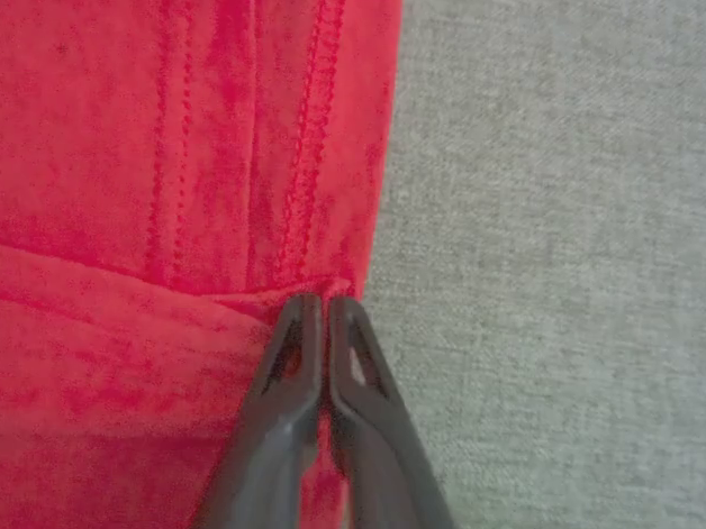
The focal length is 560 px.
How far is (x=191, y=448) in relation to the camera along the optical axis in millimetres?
91

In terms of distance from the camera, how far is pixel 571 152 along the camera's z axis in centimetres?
11.2

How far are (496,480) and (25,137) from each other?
10.3 centimetres

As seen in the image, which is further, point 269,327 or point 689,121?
point 689,121

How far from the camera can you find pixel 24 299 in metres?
0.09

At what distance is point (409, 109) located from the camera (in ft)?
0.35

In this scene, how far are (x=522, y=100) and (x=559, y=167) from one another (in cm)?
1.5

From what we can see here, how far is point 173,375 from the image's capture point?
9.1 centimetres

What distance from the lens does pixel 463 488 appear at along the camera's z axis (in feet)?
0.33

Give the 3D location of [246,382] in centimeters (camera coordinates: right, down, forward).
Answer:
(-1.8, 2.0, 9.2)

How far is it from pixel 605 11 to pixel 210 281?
0.320ft

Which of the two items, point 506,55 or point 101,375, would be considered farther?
point 506,55

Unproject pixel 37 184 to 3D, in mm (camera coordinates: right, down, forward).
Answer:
(-54, -14, 91)

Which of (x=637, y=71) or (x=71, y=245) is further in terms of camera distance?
(x=637, y=71)

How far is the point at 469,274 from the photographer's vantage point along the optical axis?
10.5 centimetres

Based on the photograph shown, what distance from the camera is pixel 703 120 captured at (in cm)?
11.9

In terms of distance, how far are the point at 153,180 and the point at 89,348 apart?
31 mm

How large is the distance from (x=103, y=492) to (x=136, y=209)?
48mm

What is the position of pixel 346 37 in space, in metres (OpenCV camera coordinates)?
(-0.001, -0.042, 0.104)

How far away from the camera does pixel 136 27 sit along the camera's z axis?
0.10 m

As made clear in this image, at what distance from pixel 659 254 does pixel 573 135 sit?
28 millimetres
